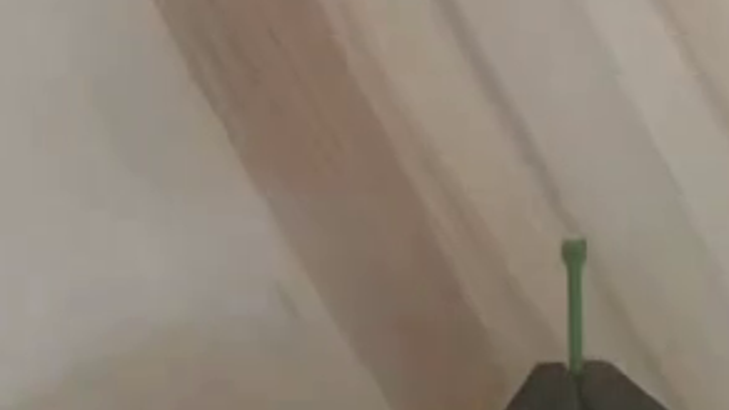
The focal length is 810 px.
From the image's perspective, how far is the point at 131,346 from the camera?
0.530 ft

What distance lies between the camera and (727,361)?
14.8cm

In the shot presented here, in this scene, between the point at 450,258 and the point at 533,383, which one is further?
the point at 450,258

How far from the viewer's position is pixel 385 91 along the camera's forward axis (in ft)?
0.527

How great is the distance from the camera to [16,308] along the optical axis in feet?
0.540

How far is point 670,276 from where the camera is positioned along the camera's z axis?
15.1 cm

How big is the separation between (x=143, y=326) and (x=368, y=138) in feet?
0.182

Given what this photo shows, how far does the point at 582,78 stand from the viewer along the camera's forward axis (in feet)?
0.513

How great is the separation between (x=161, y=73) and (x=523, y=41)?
70 mm

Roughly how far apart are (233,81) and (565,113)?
0.065m

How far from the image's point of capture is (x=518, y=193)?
15.6 centimetres

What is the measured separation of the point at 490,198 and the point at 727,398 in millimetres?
61

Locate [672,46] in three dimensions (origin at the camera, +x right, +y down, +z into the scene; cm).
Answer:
(6.1, -3.2, 15.5)

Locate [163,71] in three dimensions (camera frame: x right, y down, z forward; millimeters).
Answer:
(-38, -25, 166)

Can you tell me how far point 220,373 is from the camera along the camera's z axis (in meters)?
0.159

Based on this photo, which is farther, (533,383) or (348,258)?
(348,258)
